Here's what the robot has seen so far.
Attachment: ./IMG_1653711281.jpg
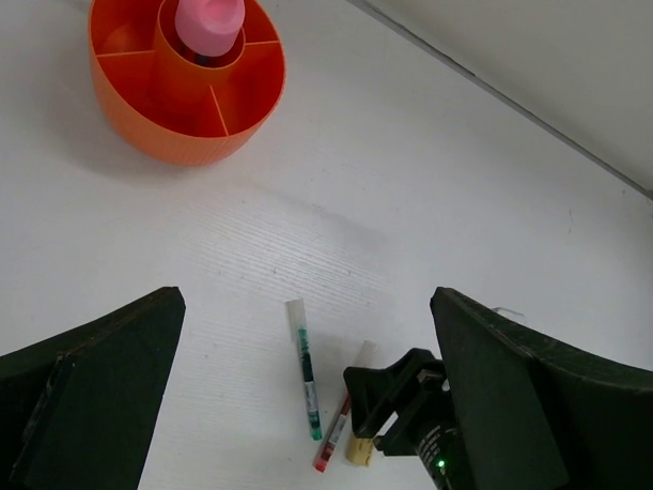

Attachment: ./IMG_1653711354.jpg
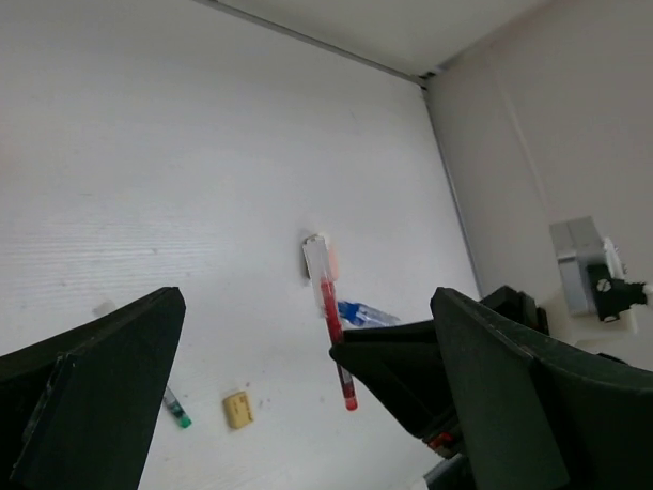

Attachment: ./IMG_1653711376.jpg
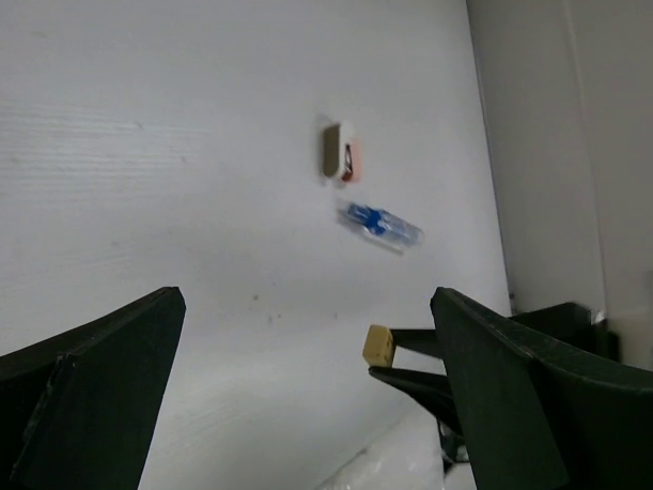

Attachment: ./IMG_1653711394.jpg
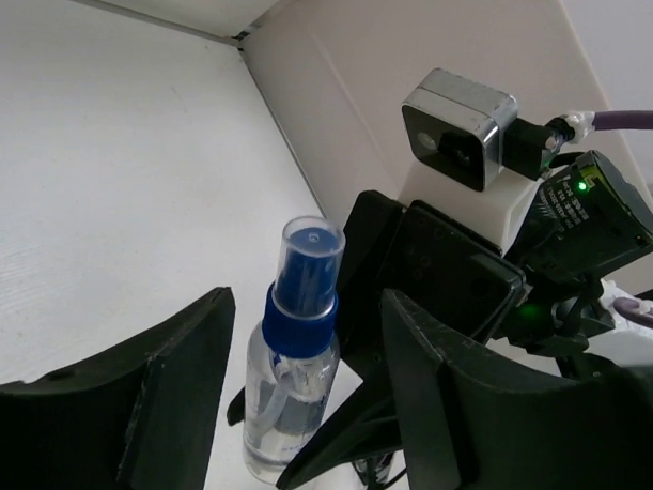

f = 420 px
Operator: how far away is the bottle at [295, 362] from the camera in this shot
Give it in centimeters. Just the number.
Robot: 13.2
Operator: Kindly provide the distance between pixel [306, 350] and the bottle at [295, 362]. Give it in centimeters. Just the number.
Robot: 0.7
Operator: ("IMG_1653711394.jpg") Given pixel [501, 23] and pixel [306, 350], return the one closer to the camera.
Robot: pixel [306, 350]
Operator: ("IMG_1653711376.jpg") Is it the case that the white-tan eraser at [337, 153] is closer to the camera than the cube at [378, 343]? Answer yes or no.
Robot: No
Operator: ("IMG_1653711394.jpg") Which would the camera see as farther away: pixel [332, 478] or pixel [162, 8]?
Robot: pixel [162, 8]
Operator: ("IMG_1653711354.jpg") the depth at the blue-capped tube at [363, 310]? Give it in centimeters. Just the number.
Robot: 57.2
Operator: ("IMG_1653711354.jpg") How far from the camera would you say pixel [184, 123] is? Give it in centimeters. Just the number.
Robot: 48.6
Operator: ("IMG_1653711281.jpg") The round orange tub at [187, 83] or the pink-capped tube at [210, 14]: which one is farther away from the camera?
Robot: round orange tub
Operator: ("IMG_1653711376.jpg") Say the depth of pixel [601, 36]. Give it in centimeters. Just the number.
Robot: 69.9
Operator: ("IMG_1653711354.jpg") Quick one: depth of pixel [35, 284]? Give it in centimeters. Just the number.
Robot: 34.6
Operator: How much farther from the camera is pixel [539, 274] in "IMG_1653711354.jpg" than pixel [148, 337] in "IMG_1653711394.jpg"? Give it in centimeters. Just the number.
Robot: 74.6
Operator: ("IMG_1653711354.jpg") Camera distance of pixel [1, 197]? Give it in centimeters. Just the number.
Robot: 34.6
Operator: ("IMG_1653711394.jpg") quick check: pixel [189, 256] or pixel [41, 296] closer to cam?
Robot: pixel [41, 296]
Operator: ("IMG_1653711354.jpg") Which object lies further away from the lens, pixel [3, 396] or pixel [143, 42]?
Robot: pixel [143, 42]
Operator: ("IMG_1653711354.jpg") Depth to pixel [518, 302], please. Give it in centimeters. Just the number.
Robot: 24.9
